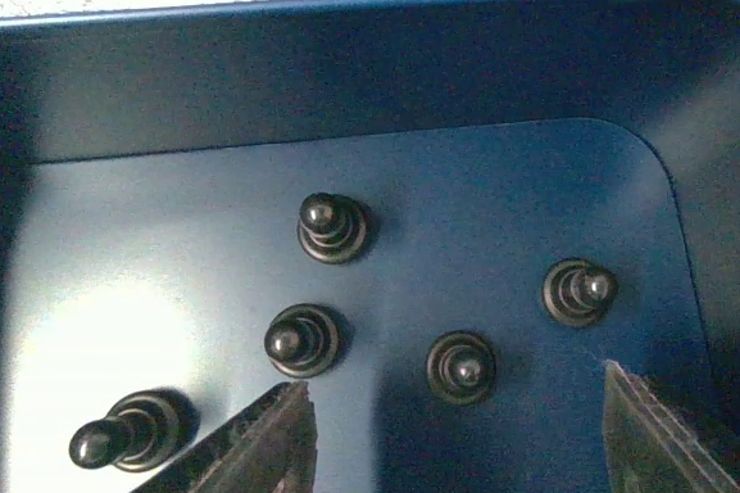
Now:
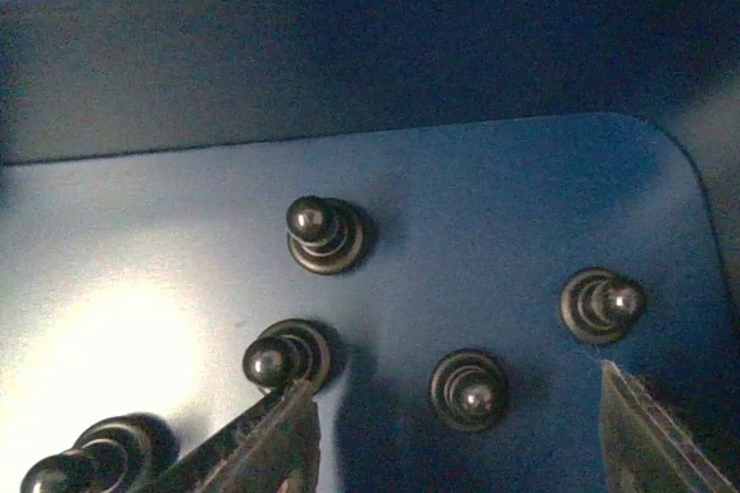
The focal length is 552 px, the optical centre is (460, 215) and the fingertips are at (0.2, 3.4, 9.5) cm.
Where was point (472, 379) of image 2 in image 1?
[464, 355]
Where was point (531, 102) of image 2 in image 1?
[520, 108]
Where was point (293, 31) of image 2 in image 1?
[307, 52]
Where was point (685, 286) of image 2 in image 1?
[652, 274]
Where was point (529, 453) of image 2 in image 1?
[514, 423]
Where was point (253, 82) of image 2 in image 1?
[267, 94]
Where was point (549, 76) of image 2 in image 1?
[535, 87]
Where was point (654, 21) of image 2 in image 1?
[625, 43]
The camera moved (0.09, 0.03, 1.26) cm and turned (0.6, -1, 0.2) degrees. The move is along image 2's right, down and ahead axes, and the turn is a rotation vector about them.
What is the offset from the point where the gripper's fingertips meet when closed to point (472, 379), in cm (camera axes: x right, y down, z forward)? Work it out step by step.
Same point in image 1: (464, 355)
Lens distortion: small
Corrected for the turn = (464, 355) rotated by (-0.6, 1, -0.2) degrees = (474, 361)
Disparity in y = 361 - 379 = -18 px
Pixels from centre = 361 - 215 = 146 px
Depth = (focal length · move down - pixels from centre · move ahead) / disparity = (552 · 0.03 - 146 · 1.26) / (-18) = (16.56 - 183.96) / (-18) = -167.4 / (-18) = 9.3 cm
Right of the camera = (x - centre x) · depth / focal length = (472 - 460) · 9.3 / 552 = 0.2 cm
Down from the camera = (y - centre y) · depth / focal length = (379 - 215) · 9.3 / 552 = 2.8 cm
Offset = (right, down, depth) - fingertips = (0.2, 2.8, 9.3) - (0.2, 3.4, 9.5) = (0.0, -0.6, -0.2) cm
Would the fingertips close on that exact spot? yes
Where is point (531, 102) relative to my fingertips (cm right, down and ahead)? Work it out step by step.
Same point in image 1: (520, 108)
Lens distortion: small
Corrected for the turn = (520, 108) rotated by (-0.6, 1, -0.2) degrees = (529, 114)
Disparity in y = 114 - 102 = 12 px
Pixels from centre = 114 - 215 = -101 px
Depth = (focal length · move down - pixels from centre · move ahead) / disparity = (552 · 0.03 - (-101) · 1.26) / 12 = (16.56 - (-127.26)) / 12 = 143.82 / 12 = 12.0 cm
Right of the camera = (x - centre x) · depth / focal length = (531 - 460) · 12.0 / 552 = 1.5 cm
Down from the camera = (y - centre y) · depth / focal length = (102 - 215) · 12.0 / 552 = -2.5 cm
Offset = (right, down, depth) - fingertips = (1.5, -2.5, 12.0) - (0.2, 3.4, 9.5) = (1.3, -5.9, 2.5) cm
Would the fingertips close on that exact spot? no
